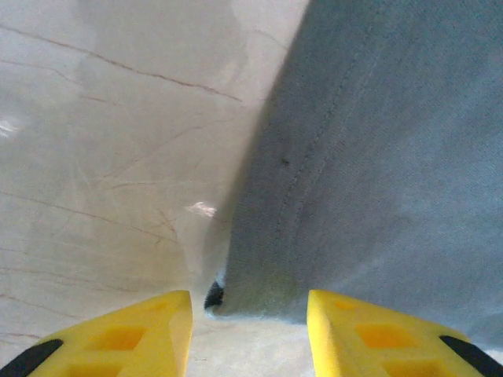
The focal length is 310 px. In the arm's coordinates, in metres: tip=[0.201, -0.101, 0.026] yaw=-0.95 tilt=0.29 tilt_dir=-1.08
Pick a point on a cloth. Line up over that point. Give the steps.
Cloth: pixel (371, 200)
Spot straight below the gripper: (242, 288)
Gap right in the picture ≈ 0.042 m
Gap up in the picture ≈ 0.026 m
Picture right, in the arm's axes = (cos(yaw), sin(yaw)) = (cos(-0.95), sin(-0.95)) = (0.582, -0.813)
Picture up, in the arm's axes = (-sin(yaw), cos(yaw)) = (0.813, 0.582)
Move = gap right × picture right + gap up × picture up = 0.042 × (0.582, -0.813) + 0.026 × (0.813, 0.582) = (0.046, -0.019) m
Target = tip + move = (0.201, -0.101) + (0.046, -0.019) = (0.247, -0.120) m
Length of the move = √(0.046² + (-0.019)²) = 0.050 m
Lined up already (within 0.02 m)? 0.050 ≥ 0.02, so no
